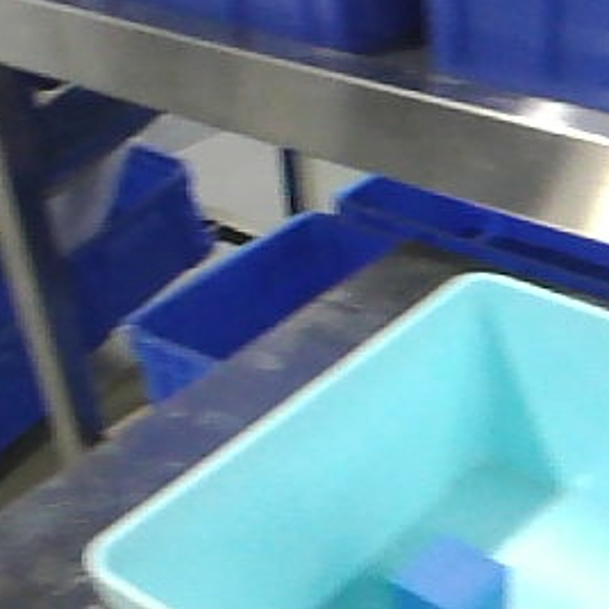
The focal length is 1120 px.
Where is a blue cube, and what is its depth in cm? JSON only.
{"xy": [453, 585], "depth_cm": 43.4}
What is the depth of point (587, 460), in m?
0.506
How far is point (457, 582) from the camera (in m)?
0.435
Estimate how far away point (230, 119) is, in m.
0.751
